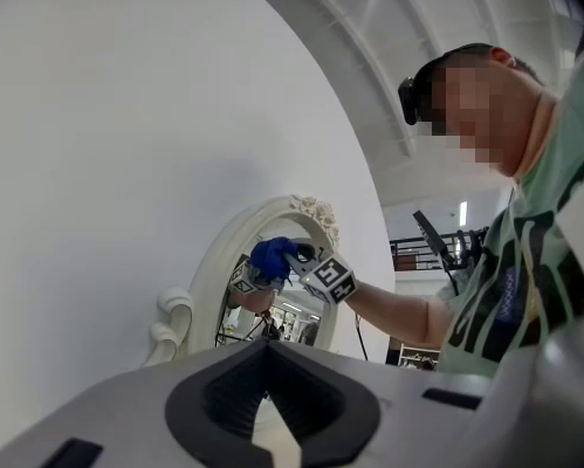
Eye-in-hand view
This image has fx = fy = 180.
Looking through the camera, pixel (x=330, y=122) is about 1.01 metres away.
Along the camera's viewing axis, pixel (x=294, y=418) is 0.07 metres out.
Measured from the camera, pixel (x=176, y=164) is 0.29 metres away.
From where the picture was taken, pixel (x=252, y=262) is about 0.40 metres away.
Given pixel (x=420, y=325) and pixel (x=310, y=332), the farther one from the lens is pixel (x=310, y=332).
Relative to the camera, pixel (x=166, y=322) sits at a depth of 0.22 metres.
The vector from pixel (x=252, y=262) to pixel (x=330, y=122) has a length of 1.02 metres.
